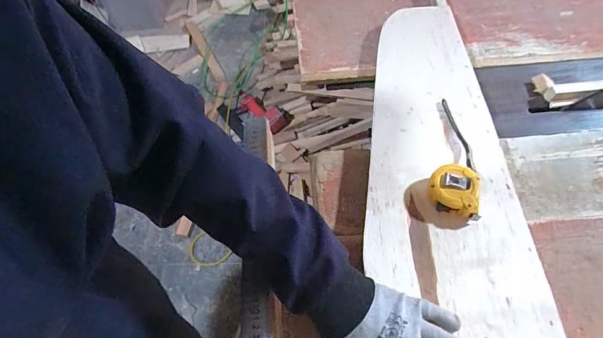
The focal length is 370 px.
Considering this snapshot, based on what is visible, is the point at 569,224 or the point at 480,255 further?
the point at 569,224

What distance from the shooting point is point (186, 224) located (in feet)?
4.67

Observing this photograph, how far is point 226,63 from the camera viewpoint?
201.8 centimetres

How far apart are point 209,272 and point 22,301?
1198mm

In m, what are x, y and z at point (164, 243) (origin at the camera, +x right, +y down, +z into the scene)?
(-0.542, 0.297, 1.457)

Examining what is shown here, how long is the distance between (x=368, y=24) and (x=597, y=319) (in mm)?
610

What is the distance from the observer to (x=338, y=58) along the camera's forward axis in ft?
2.38

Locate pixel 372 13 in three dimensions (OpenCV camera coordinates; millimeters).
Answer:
(147, -324, 764)

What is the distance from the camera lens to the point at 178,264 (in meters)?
1.42

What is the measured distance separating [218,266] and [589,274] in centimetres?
113.9

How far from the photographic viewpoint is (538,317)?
1.405 ft

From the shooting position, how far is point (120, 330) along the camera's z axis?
1.393 ft

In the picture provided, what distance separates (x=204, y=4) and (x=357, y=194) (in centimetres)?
226.5

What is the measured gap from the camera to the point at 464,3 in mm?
795

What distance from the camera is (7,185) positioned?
206mm

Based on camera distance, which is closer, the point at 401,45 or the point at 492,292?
the point at 492,292

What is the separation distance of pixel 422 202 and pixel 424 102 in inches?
7.66

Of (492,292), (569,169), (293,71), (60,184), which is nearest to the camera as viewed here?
(60,184)

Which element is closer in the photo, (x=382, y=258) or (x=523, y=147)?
(x=382, y=258)

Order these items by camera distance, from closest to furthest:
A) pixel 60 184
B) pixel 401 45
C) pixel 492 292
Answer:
pixel 60 184 → pixel 492 292 → pixel 401 45

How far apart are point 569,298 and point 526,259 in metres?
0.08

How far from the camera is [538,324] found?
1.393 ft

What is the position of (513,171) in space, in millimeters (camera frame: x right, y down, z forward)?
(332, 3, 575)
